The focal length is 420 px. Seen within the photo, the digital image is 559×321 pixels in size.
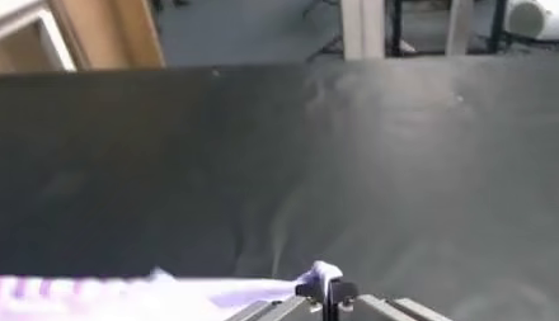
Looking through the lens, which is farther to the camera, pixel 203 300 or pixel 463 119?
pixel 463 119

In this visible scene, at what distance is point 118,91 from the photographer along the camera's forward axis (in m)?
0.53

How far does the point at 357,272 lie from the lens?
260 mm

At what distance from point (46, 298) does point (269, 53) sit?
8.447 ft

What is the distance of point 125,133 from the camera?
443 mm

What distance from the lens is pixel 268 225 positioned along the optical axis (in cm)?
30.6

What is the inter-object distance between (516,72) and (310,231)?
311 millimetres

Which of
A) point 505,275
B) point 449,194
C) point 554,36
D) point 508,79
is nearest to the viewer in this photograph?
point 505,275

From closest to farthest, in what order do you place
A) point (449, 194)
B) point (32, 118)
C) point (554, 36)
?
1. point (449, 194)
2. point (32, 118)
3. point (554, 36)

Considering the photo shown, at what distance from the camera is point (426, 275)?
25.0cm

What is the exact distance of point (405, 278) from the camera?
0.25 metres

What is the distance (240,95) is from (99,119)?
156 millimetres

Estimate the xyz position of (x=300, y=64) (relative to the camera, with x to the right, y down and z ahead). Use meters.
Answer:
(0.027, -0.118, 0.526)

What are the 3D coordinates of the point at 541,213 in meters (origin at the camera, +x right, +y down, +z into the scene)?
(0.183, 0.037, 0.277)

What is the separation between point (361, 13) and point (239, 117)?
2.730 feet

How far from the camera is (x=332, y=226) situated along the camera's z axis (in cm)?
29.6

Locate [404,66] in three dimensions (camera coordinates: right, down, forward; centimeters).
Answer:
(14.6, -10.8, 48.5)

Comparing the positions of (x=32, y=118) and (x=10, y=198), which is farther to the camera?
(x=32, y=118)

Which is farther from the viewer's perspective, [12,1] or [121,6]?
[121,6]

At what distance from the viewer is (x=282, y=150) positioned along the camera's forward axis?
381 mm

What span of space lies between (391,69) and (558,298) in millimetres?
322

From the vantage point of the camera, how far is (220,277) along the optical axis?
0.891ft

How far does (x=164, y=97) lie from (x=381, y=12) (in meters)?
0.83
